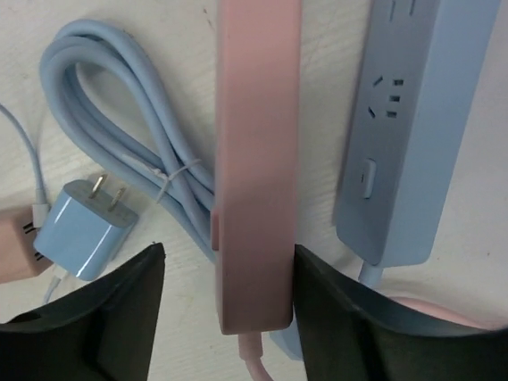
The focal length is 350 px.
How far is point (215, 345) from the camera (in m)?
0.233
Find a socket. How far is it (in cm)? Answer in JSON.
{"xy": [429, 36], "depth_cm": 12.9}
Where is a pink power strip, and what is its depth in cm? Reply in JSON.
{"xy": [259, 21], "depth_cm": 11.3}
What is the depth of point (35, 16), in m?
0.183
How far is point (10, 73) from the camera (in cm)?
19.5
